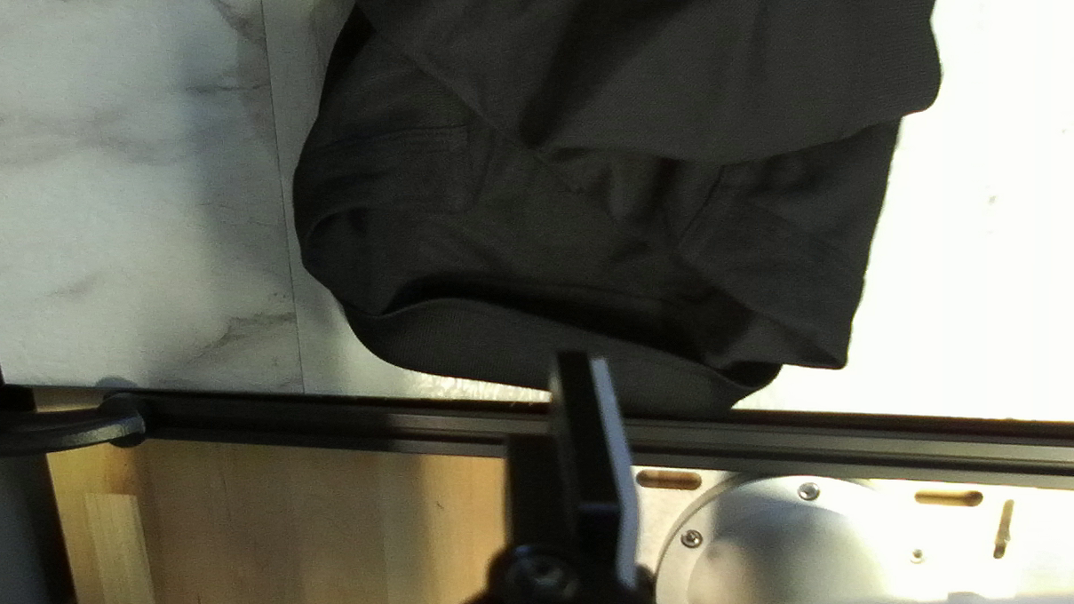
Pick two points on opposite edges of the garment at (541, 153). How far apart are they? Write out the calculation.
Real size ≈ 21.4 cm
Opposite edges: (303, 153), (891, 153)
Size in the image = 891 − 303 = 588 px
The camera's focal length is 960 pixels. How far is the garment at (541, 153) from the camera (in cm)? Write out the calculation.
Distance from the camera = focal length × real size ÷ size in the image = 960 × 21.4 ÷ 588 = 34.9 cm
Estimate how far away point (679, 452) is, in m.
0.425
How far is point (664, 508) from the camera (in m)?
0.449
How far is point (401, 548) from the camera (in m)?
0.488
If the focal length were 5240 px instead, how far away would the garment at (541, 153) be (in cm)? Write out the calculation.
Distance from the camera = focal length × real size ÷ size in the image = 5240 × 21.4 ÷ 588 = 190.7 cm
